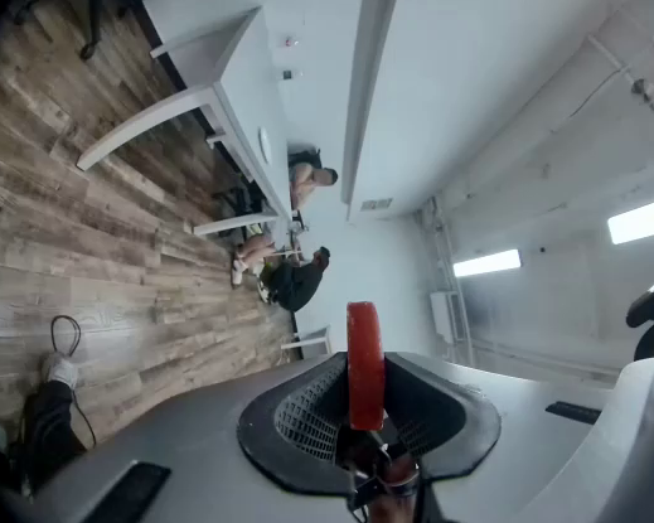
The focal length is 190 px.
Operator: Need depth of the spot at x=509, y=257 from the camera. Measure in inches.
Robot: Approx. 54.5 in
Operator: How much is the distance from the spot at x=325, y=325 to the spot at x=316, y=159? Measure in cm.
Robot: Approx. 283.5 cm
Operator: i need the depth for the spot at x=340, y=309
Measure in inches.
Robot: Approx. 140.0 in
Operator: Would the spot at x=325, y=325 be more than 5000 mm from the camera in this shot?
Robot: No
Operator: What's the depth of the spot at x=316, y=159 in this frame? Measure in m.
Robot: Approx. 1.772 m
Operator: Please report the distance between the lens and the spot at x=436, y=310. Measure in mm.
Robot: Approx. 3241 mm
